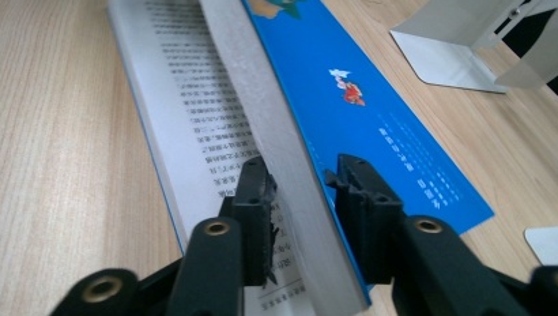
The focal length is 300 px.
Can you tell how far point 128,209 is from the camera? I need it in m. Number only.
0.139
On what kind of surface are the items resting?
The items are resting on a light wooden or wood-effect tabletop.
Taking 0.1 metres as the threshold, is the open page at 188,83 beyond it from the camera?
Yes.
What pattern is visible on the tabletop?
Light wood grain
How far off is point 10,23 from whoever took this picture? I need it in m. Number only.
0.178
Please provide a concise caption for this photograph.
A black gripper holds part of an open book with a blue cover.
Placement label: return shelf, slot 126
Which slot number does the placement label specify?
The placement label specifies slot 126.
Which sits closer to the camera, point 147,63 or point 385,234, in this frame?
point 385,234
